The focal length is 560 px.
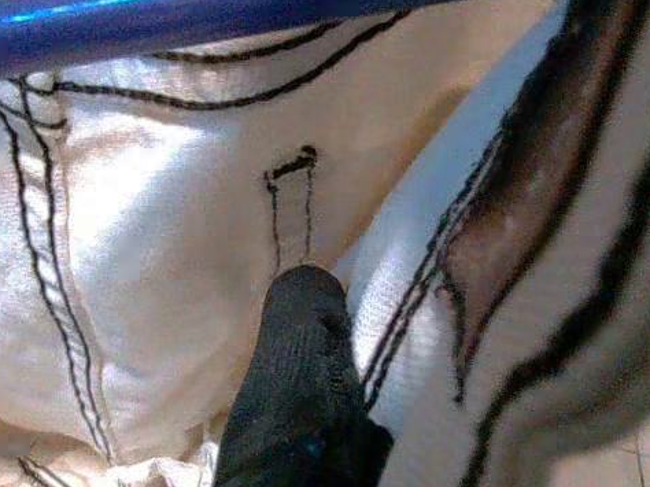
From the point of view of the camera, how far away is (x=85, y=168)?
0.395ft

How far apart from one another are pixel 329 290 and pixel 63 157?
0.243 feet

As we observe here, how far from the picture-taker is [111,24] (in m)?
0.085

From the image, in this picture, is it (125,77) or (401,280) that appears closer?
(401,280)

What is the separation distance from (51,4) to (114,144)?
0.110 feet

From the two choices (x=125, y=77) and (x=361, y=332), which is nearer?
(x=361, y=332)

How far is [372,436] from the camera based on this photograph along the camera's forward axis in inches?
2.41

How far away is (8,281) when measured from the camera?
0.156 m

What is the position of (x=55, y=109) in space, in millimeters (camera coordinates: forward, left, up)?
(110, 55, 27)

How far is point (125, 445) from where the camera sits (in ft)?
0.780

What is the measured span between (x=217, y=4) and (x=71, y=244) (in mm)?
81

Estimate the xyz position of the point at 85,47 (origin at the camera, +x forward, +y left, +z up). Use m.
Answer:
(0.088, 0.039, 0.032)

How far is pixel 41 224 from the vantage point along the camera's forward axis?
135 mm

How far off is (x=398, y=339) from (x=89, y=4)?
0.229 ft

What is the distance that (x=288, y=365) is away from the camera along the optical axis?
0.217 feet

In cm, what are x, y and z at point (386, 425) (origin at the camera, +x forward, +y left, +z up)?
(6.2, -0.7, -2.0)

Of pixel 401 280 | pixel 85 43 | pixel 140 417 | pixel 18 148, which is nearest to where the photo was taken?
pixel 401 280

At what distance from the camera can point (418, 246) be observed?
2.49 inches

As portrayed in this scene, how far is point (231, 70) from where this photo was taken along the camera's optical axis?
0.100m

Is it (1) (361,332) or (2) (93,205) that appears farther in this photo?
(2) (93,205)

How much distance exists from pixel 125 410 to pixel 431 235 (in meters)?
0.194

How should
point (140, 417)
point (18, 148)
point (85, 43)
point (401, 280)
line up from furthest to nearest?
1. point (140, 417)
2. point (18, 148)
3. point (85, 43)
4. point (401, 280)
